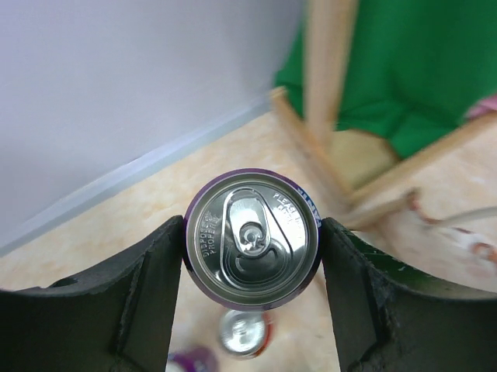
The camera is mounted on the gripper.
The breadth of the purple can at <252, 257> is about 5 cm.
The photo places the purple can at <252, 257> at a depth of 12 cm.
